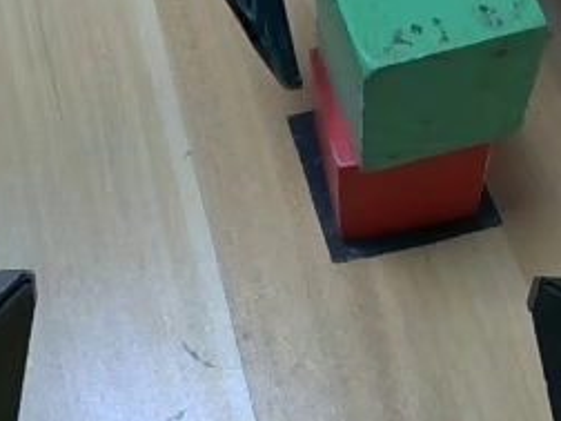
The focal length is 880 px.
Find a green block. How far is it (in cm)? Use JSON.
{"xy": [432, 30], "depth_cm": 18.2}
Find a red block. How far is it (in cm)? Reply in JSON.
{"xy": [437, 190], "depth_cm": 23.2}
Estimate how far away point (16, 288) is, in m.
0.121
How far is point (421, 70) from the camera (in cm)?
18.4
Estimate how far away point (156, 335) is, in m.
0.246
